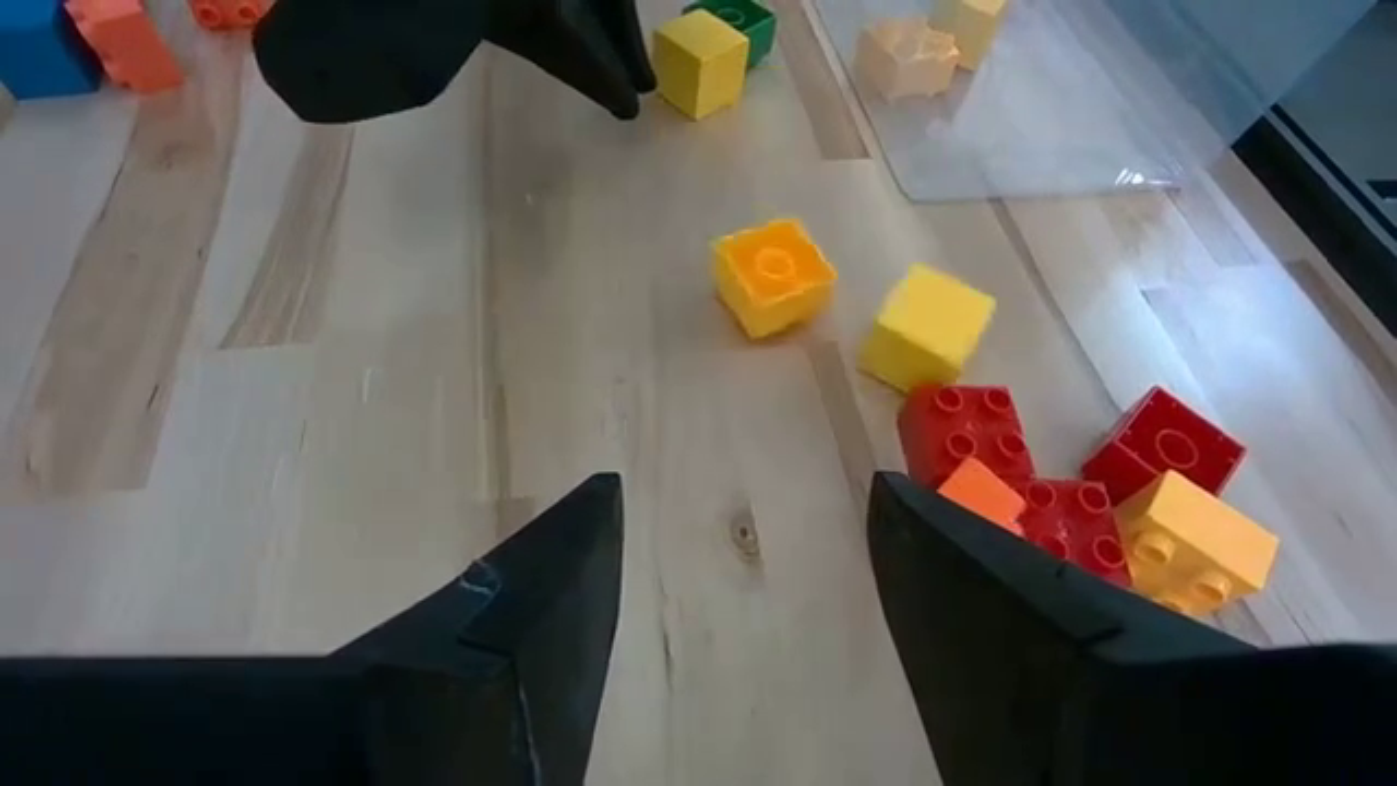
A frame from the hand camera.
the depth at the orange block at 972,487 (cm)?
It's roughly 19.1cm from the lens.
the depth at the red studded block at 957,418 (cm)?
It's roughly 21.6cm from the lens.
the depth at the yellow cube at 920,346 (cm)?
It's roughly 22.0cm from the lens.
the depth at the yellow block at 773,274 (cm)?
It's roughly 24.2cm from the lens.
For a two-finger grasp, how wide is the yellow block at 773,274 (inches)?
It's about 1.5in across.
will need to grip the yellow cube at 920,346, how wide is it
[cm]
2.9cm
